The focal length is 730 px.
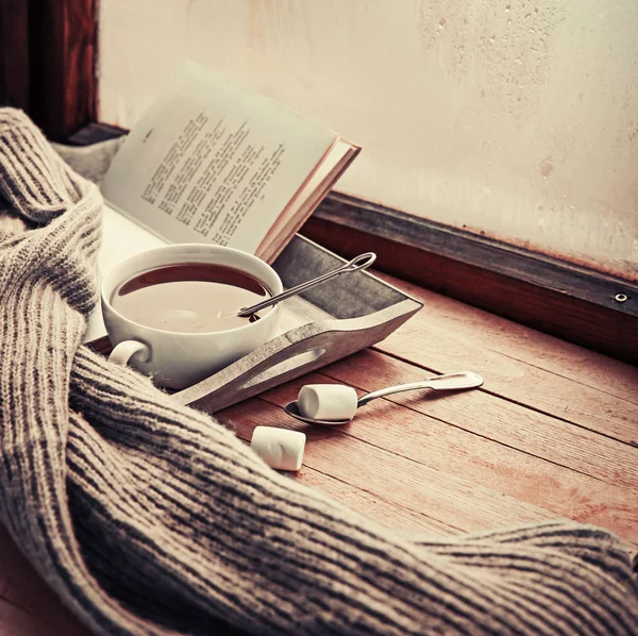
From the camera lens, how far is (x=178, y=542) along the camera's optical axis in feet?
1.49

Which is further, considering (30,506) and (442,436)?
(442,436)

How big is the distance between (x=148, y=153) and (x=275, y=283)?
374 mm

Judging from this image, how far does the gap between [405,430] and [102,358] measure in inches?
10.4

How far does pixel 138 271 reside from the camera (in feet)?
2.25

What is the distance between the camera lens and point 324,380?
2.32 feet

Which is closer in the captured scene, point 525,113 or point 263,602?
point 263,602

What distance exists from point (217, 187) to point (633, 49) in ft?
1.56

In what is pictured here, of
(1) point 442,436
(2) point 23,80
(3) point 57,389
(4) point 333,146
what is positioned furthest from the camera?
(2) point 23,80

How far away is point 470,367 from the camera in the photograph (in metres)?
0.76

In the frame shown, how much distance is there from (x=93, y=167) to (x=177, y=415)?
604mm

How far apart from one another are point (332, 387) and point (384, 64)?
0.49 m

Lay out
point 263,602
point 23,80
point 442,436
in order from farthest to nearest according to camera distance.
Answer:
point 23,80 → point 442,436 → point 263,602

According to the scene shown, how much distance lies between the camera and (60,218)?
713 millimetres

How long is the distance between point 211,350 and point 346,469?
0.49 ft

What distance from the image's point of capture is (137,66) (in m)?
1.14

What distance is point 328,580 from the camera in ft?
1.37

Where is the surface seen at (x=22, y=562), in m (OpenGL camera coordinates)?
(-0.20, -0.17, -0.51)

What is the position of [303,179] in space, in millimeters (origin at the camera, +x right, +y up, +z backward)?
(-17, 151, -794)

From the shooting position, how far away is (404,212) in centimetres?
97

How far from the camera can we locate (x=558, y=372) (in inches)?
29.9

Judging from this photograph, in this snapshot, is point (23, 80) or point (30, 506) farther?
point (23, 80)

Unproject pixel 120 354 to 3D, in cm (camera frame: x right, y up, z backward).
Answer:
(-16, -3, -59)
